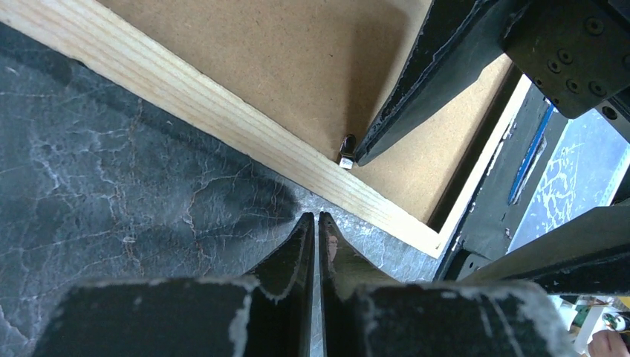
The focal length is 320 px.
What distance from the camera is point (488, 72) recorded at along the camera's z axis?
0.658 ft

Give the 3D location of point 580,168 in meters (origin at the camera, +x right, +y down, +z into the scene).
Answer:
(0.345, -0.015, 0.421)

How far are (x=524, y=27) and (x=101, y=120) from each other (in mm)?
149

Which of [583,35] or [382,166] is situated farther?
[382,166]

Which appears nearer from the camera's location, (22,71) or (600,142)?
(22,71)

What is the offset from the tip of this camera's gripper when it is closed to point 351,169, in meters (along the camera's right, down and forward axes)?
(0.017, -0.023, 0.004)

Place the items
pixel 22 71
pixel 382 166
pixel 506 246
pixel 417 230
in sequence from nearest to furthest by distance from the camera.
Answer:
pixel 22 71
pixel 382 166
pixel 417 230
pixel 506 246

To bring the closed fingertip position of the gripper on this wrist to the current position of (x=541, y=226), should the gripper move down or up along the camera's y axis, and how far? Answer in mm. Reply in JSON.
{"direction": "down", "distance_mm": 39}

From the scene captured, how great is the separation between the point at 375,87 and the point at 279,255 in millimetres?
89

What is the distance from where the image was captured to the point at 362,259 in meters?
0.092

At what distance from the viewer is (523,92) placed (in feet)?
0.725

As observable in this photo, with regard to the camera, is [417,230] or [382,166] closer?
[382,166]

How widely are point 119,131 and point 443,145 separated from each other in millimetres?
167

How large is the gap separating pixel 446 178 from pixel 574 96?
9.5 centimetres

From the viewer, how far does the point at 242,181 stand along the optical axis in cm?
13.1

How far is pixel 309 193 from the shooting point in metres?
0.154

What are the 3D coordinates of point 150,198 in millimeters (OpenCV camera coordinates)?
(-59, 6, 111)

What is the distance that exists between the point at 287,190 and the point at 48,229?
0.278 feet

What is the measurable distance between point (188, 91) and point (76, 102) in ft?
0.104

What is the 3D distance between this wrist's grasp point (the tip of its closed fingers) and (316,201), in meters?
0.012

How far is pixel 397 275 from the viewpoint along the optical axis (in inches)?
8.88

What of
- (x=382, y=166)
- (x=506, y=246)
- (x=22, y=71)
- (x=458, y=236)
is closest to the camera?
(x=22, y=71)

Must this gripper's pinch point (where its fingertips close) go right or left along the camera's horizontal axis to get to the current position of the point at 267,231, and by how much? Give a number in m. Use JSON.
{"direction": "left", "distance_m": 0.022}

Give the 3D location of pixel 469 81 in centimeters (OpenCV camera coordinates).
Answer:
(6.0, -4.0, 12.9)

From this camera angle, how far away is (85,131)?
0.094m

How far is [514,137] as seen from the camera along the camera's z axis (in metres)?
0.273

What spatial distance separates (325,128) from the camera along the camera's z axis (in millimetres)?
135
